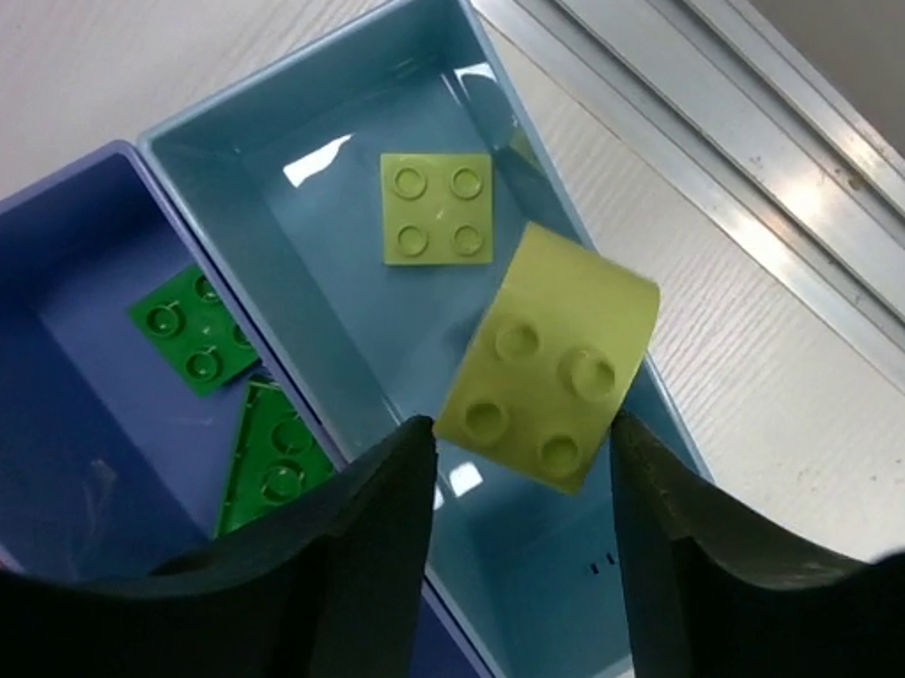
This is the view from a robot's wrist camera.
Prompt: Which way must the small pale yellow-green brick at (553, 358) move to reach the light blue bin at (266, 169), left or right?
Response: left

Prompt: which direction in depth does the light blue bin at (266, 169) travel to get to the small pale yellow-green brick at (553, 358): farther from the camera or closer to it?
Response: closer

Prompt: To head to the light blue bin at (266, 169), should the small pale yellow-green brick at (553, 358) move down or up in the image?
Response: up

